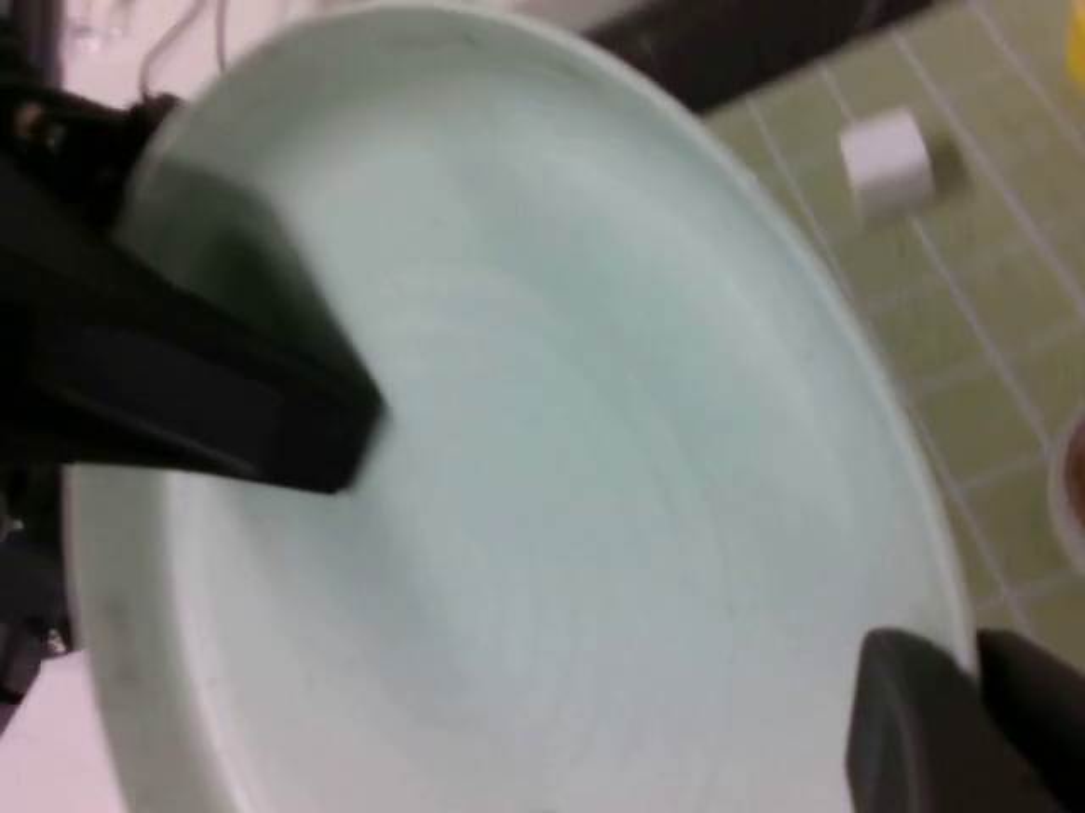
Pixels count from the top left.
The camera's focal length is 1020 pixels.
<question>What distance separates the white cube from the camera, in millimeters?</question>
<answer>474</answer>
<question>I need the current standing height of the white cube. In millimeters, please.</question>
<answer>26</answer>
